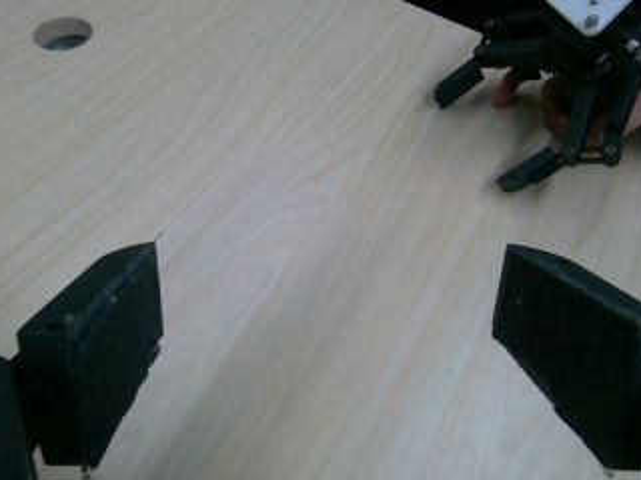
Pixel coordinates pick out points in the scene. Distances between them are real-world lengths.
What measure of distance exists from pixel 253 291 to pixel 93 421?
200 mm

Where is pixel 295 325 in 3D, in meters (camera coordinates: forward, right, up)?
(0.258, -0.015, -0.051)

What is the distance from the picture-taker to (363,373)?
249 mm

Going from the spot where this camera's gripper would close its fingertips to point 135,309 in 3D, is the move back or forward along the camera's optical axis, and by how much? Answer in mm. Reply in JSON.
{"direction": "back", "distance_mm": 34}

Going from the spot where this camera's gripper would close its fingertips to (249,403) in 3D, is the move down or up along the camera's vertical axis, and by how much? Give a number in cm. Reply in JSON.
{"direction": "down", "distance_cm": 8.0}

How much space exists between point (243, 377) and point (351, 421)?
0.063 meters

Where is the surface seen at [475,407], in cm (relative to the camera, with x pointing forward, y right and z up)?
(24.8, 8.6, -9.3)

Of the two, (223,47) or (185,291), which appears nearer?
(185,291)

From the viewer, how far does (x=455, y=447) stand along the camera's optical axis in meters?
0.235

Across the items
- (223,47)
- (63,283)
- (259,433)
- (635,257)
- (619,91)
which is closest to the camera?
(259,433)

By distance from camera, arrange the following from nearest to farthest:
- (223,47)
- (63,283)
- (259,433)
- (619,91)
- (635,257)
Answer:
(259,433)
(63,283)
(619,91)
(635,257)
(223,47)

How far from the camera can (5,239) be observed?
10.22 inches

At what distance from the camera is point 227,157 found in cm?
31.7

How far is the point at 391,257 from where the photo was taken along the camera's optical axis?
29.1 cm

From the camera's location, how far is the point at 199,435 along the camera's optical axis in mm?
220

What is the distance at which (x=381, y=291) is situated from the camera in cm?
27.7

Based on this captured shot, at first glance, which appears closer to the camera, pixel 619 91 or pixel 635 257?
pixel 619 91

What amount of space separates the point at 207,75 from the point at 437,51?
0.711 feet

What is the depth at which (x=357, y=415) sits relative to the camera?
0.236 meters

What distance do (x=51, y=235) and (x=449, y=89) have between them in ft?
1.029

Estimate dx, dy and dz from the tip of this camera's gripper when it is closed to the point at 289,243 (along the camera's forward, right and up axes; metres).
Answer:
(0.173, -0.023, 0.006)

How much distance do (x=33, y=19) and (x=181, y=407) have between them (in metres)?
0.374

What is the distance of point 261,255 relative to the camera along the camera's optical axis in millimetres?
279

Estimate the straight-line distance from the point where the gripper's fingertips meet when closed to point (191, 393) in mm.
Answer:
156

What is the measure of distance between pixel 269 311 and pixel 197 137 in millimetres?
150

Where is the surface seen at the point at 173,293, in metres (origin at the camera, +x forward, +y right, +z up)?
(0.257, -0.089, -0.032)

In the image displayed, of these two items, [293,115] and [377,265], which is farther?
[293,115]
